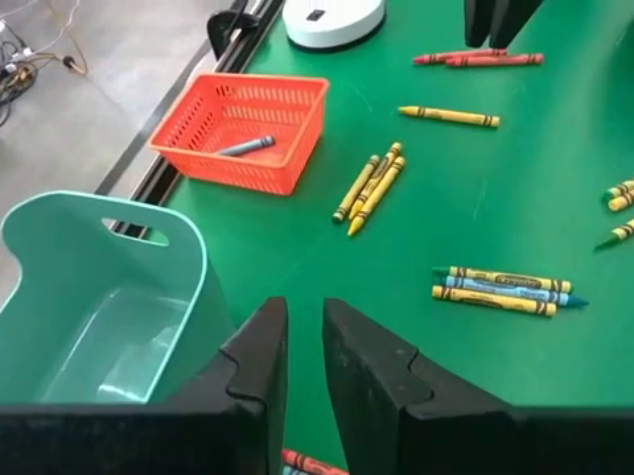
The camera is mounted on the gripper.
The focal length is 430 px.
Operator: From the viewpoint of someone standing in front of the camera but facing away from the lens, on which side, right or left, does the blue-grey crayon at (x=260, y=143) sit relative to the yellow crayon at (x=490, y=120)?
Robot: Left.
Operator: To avoid crossing, the arm entering from the image's left edge should take which object, the blue-grey crayon at (x=260, y=143) or the yellow crayon at (x=490, y=120)?
Robot: The blue-grey crayon.
Operator: If a hook dragged the yellow-gold crayon at (x=452, y=294) horizontally until it reached the nearer side edge of the picture, would it move left or right?
Robot: Right.
Operator: Is pulling the yellow-gold crayon at (x=452, y=294) to the right in the photo a way to move it away from the blue crayon at (x=555, y=297)?
Robot: No.
